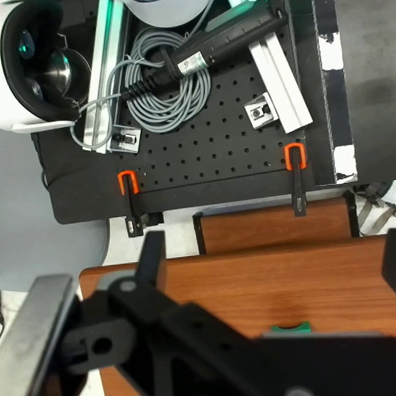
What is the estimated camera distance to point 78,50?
2.171 feet

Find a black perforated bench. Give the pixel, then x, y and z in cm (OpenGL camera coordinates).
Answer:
(209, 143), at (1.9, 8.6, -63.2)

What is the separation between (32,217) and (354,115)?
65.1 centimetres

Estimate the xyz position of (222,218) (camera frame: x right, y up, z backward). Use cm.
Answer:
(6.6, -5.3, -105.3)

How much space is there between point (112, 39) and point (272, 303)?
486 millimetres

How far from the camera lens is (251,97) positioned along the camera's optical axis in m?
0.602

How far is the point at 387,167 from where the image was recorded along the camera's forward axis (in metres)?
0.571

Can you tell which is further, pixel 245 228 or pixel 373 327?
pixel 245 228

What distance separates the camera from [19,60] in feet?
1.781

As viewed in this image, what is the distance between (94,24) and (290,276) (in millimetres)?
506

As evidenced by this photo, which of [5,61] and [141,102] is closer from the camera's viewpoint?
[5,61]

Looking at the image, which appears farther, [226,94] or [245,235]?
[245,235]

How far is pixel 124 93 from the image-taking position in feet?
2.080

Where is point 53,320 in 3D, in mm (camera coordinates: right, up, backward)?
(-35, -30, -99)

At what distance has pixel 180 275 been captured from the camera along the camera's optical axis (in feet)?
2.248

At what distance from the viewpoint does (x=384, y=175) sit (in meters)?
0.575

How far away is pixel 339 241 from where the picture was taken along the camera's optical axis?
615mm

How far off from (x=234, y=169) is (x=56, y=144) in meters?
0.314

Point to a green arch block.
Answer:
(297,328)
